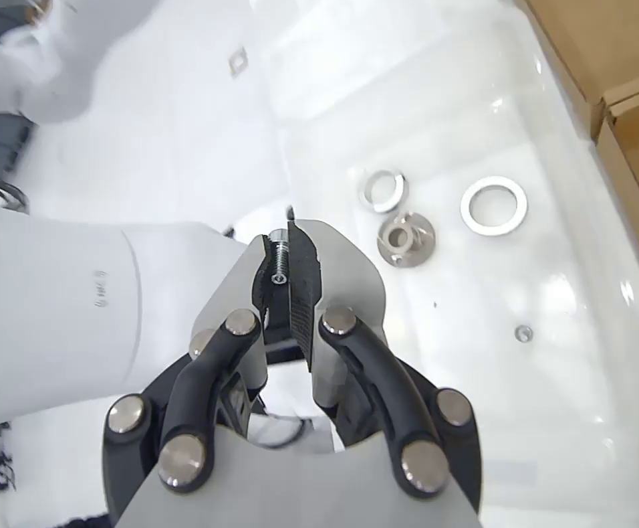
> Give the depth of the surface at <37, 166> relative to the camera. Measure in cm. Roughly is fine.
approx. 317 cm
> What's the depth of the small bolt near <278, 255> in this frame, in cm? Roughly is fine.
approx. 12 cm
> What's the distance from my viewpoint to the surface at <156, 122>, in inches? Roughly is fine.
approx. 85 in
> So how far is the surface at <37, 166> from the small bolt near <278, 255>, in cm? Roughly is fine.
approx. 442 cm
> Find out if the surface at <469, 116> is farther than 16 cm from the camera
yes
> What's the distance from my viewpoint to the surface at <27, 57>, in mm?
approx. 352 mm
